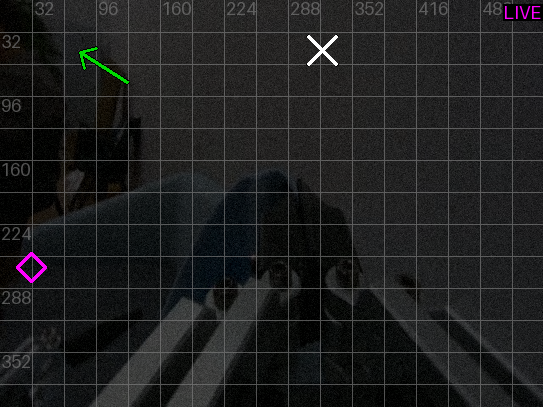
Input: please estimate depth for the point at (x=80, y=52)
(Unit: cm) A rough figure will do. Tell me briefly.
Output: Somewhere near 403 cm.
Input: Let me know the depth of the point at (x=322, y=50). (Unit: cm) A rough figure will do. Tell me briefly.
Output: Approximately 81 cm.
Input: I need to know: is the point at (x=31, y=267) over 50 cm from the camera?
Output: yes
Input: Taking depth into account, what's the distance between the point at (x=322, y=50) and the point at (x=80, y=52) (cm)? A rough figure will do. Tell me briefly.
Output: roughly 456 cm
